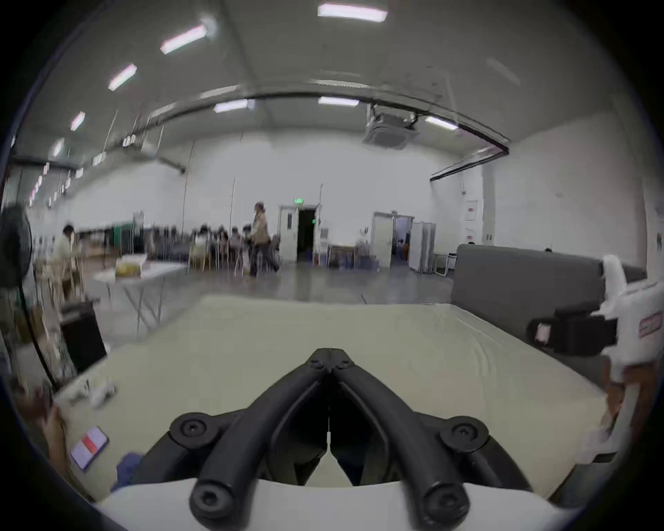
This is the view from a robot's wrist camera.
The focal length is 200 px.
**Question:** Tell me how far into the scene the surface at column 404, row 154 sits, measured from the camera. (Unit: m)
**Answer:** Around 6.350 metres.

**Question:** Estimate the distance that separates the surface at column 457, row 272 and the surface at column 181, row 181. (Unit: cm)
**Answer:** I get 834.8 centimetres.

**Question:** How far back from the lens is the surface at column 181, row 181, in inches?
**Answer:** That's 212.9 inches.

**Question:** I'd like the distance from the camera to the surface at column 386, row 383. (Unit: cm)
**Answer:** The camera is 54.3 centimetres from the surface at column 386, row 383.

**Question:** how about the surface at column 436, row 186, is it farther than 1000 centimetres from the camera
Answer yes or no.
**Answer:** No.

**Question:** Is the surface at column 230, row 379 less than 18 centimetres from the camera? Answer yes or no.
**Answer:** No.

